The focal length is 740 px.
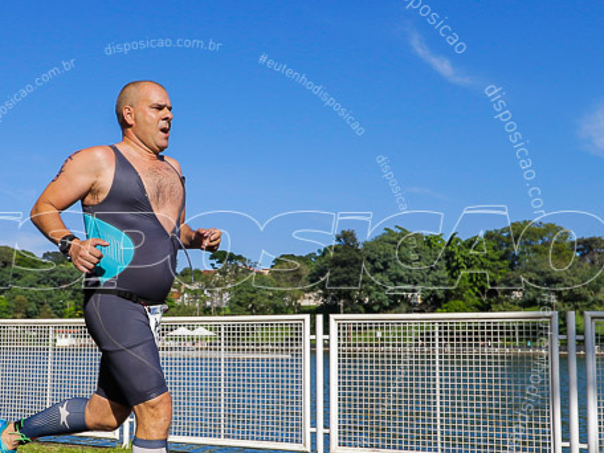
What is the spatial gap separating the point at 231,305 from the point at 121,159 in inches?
552

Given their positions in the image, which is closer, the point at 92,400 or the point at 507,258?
the point at 92,400

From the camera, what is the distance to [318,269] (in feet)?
214

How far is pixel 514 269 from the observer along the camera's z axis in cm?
6709

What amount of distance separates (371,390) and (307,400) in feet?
2.29

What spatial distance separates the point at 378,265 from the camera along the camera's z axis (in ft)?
222

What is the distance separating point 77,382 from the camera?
29.0 ft

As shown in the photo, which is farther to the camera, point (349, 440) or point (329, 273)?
point (329, 273)

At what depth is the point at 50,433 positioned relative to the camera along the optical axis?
4014 mm

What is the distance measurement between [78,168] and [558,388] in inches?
205

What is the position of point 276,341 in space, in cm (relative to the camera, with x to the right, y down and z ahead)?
(-30, 127, 816)

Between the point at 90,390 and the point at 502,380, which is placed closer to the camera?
the point at 502,380

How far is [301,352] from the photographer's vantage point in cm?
802

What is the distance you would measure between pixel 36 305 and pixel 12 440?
89.1ft

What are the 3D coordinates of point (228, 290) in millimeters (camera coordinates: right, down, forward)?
(-1378, 1192, 13614)

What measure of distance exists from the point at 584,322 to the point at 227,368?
11.7ft

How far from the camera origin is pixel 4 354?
9301 millimetres

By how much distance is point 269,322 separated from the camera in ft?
26.9

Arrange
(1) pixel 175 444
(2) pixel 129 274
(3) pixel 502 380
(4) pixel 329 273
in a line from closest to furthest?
(2) pixel 129 274
(3) pixel 502 380
(1) pixel 175 444
(4) pixel 329 273

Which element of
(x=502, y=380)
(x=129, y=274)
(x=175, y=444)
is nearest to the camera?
(x=129, y=274)

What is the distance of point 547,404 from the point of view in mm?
7114

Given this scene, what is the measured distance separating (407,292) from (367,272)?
3.64 metres

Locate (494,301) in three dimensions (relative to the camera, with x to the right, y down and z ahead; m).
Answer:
(17.64, 7.22, 73.40)
